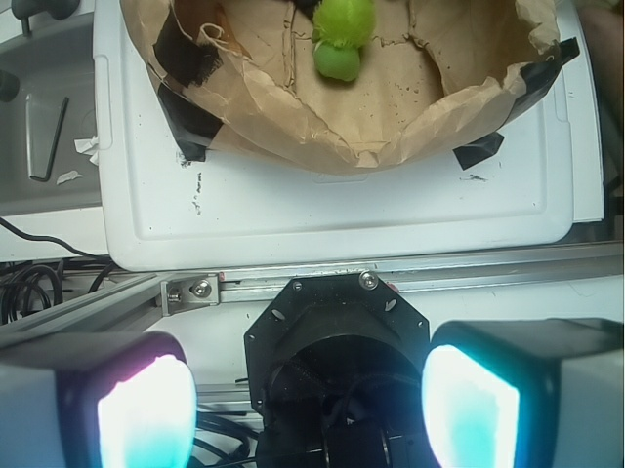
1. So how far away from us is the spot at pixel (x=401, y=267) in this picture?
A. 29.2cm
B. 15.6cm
A.
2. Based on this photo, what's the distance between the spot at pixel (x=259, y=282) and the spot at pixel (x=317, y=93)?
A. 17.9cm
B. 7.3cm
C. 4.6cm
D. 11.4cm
A.
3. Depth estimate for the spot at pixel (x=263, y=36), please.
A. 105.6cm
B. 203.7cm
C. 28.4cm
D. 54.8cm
C.
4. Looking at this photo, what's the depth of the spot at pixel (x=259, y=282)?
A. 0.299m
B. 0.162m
A.
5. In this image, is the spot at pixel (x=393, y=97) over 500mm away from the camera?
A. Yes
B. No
B.
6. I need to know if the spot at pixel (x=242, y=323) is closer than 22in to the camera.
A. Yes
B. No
A.
